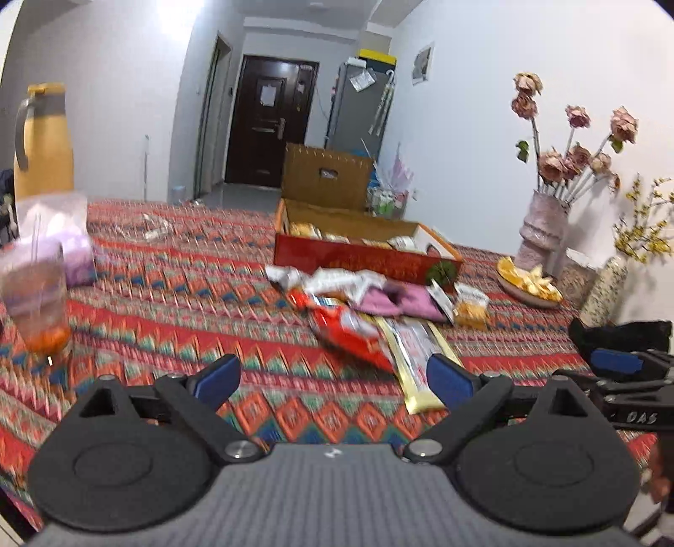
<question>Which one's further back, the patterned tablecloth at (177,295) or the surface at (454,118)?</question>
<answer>The surface at (454,118)</answer>
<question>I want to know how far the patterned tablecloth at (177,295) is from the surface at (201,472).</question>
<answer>Approximately 0.37 meters</answer>
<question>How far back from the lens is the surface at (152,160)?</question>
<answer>Approximately 2.30 meters</answer>
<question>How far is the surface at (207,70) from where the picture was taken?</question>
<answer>Approximately 2.59 meters</answer>
